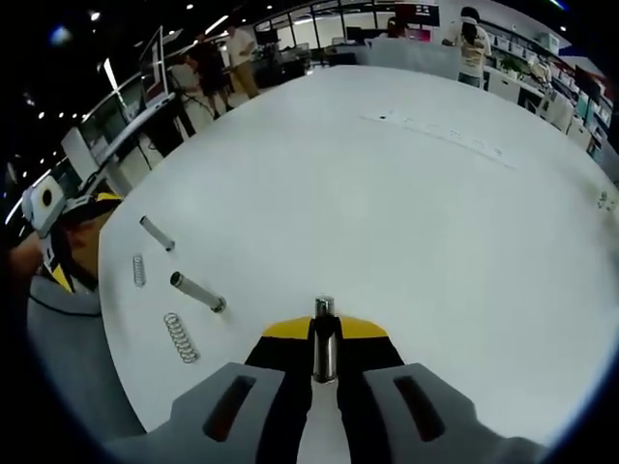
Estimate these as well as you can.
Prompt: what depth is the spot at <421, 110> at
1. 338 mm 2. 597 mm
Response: 1.

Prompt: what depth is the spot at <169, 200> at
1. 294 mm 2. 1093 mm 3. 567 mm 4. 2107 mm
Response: 1.

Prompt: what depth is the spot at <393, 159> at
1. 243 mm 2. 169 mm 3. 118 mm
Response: 1.

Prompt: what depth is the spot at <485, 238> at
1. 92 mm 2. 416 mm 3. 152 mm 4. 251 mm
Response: 3.

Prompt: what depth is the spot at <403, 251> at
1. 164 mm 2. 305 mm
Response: 1.

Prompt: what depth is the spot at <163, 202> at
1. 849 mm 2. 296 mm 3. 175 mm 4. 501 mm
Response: 2.

